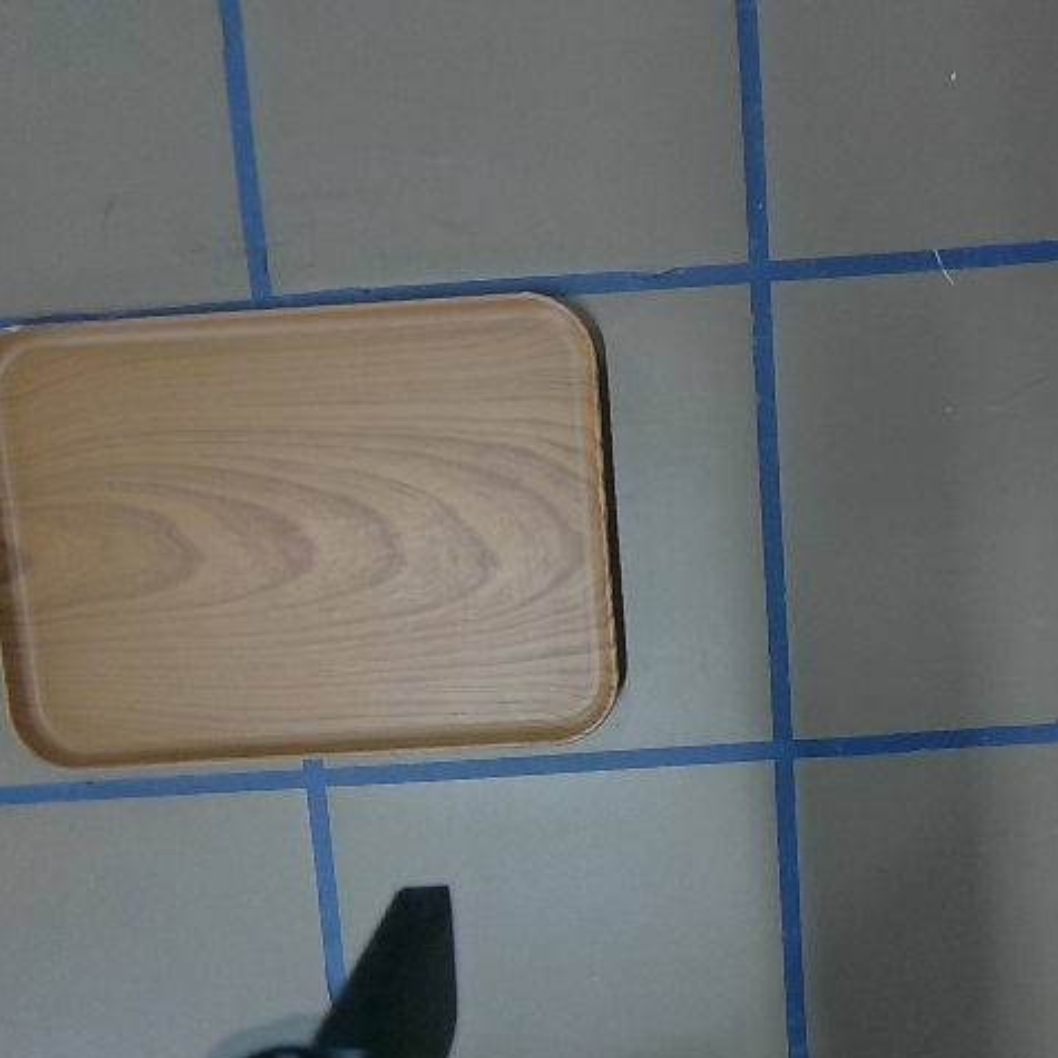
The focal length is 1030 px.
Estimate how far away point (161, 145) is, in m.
0.489
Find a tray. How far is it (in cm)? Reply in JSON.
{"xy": [306, 529], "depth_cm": 51.2}
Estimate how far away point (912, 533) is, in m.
0.511
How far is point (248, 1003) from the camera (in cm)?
54.9
